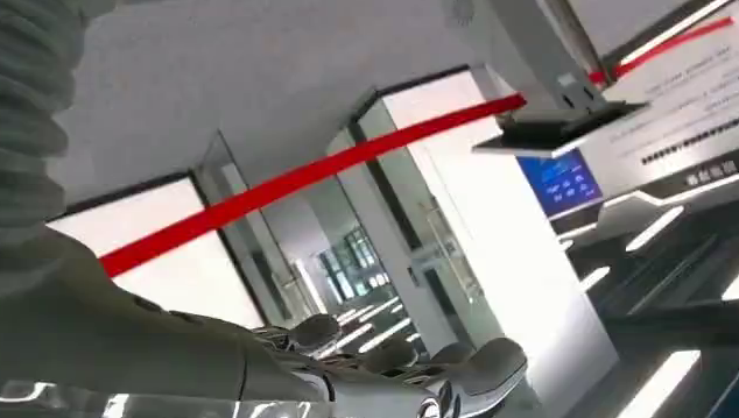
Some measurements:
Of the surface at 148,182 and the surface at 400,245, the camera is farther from the surface at 400,245.
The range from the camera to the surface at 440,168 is 338 centimeters.
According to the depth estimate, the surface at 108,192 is 292 centimeters from the camera.
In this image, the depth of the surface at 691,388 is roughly 279 centimeters.
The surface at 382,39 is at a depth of 270 centimeters.
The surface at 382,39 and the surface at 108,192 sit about 175 centimeters from each other.
